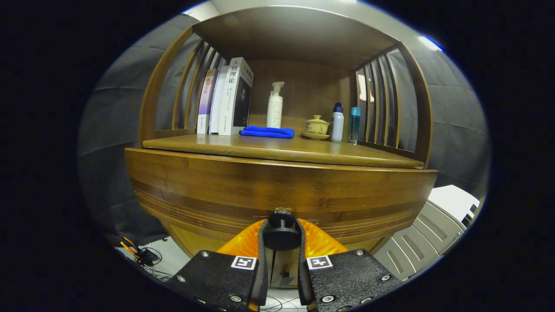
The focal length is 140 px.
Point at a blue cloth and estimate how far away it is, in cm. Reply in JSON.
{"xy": [255, 131], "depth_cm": 36.0}
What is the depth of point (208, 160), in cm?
14.0
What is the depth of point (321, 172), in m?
0.14
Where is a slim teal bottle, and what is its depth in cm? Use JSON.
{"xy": [355, 111], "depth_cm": 38.4}
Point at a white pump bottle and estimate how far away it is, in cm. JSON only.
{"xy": [276, 100], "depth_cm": 37.6}
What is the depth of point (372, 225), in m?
0.16
